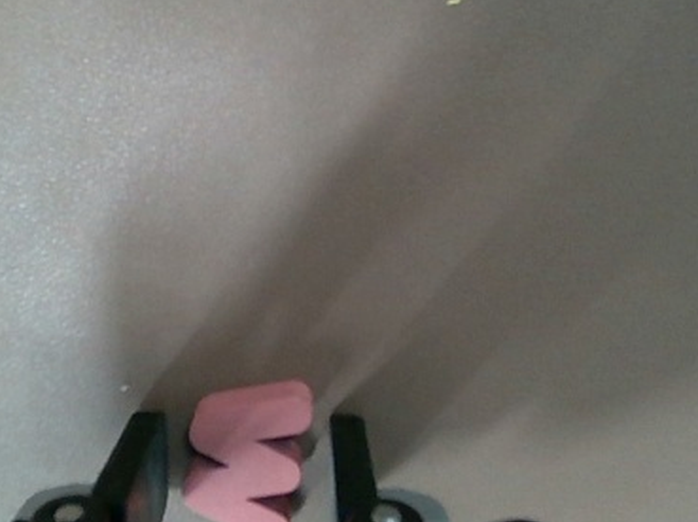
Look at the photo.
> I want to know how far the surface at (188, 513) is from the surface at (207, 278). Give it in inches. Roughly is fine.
2 inches.
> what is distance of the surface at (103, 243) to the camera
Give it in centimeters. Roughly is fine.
15 centimeters.
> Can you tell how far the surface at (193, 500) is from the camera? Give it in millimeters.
157 millimeters.
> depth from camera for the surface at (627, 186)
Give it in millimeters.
145 millimeters.
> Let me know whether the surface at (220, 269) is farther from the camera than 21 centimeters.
Nope.
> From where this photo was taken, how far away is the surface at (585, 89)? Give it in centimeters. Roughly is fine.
14 centimeters.
